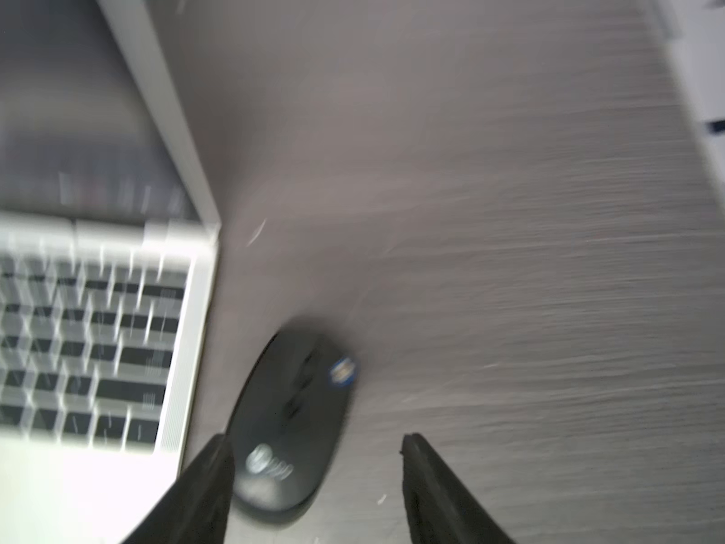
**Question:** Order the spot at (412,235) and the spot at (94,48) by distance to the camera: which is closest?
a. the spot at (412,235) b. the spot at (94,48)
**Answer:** b. the spot at (94,48)

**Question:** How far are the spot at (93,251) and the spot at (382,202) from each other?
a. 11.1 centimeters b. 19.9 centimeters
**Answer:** b. 19.9 centimeters

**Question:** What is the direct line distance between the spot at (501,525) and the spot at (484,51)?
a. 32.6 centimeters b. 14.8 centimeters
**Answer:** a. 32.6 centimeters

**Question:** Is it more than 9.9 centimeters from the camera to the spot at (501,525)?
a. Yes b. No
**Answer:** a. Yes

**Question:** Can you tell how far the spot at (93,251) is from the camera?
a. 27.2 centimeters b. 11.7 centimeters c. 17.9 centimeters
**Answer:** c. 17.9 centimeters

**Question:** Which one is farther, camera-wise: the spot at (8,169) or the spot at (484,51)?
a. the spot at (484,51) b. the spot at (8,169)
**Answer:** a. the spot at (484,51)

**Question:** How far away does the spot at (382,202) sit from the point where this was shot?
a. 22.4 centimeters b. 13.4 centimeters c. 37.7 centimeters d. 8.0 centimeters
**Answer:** a. 22.4 centimeters

